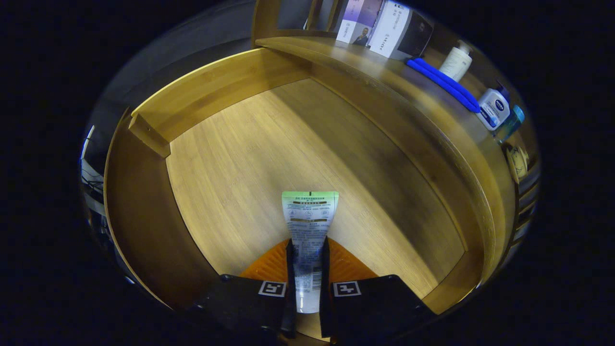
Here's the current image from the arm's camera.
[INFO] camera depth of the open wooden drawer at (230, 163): 16.3 centimeters.
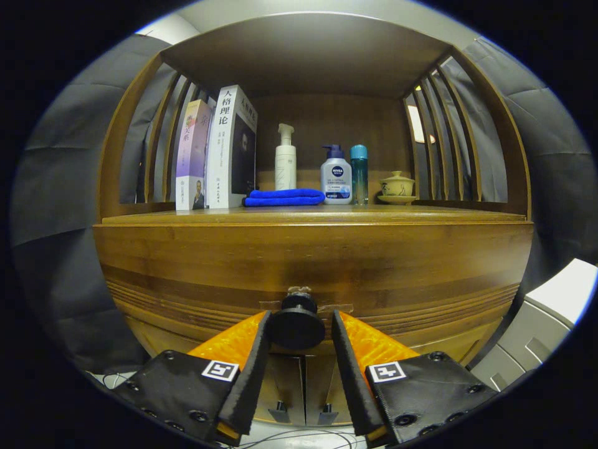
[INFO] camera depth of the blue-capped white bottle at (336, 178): 38.6 centimeters.
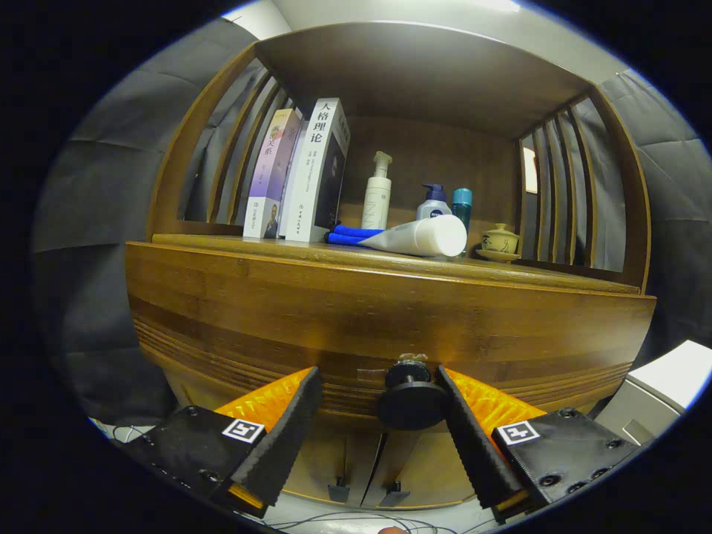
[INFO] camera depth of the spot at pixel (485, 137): 46.5 centimeters.
